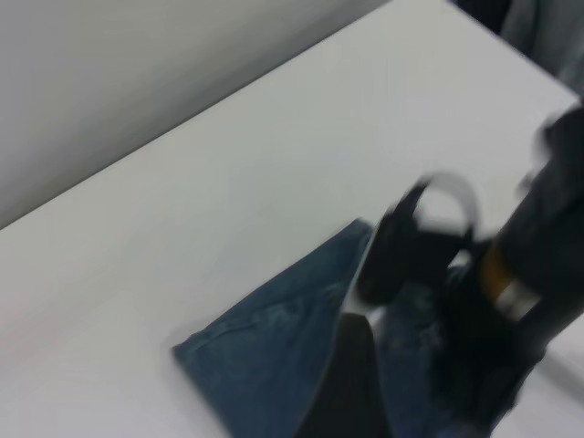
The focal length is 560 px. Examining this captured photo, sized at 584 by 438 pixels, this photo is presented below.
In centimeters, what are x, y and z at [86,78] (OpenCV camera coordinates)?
(-18.5, -13.0, 49.4)

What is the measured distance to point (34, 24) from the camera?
0.425 m

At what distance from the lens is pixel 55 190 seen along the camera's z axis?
56.1 cm

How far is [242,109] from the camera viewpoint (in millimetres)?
611

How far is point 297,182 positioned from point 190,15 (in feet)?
0.611

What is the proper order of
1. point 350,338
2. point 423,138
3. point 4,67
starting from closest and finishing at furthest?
point 350,338
point 4,67
point 423,138

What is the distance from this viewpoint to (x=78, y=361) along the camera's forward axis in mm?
455

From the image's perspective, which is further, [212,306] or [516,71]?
[516,71]

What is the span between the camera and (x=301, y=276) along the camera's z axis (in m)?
0.506

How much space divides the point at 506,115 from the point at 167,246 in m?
0.402

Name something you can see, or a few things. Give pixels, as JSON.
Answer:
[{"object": "pants", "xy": [275, 347]}]

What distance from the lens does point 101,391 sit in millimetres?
444

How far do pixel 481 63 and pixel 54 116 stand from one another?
48.5 cm

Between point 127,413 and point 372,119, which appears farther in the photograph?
point 372,119

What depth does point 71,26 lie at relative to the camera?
44.9cm

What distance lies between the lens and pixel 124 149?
23.16 inches

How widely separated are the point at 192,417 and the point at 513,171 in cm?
39.9

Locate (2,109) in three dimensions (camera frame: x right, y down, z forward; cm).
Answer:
(-23.9, -9.4, 45.6)
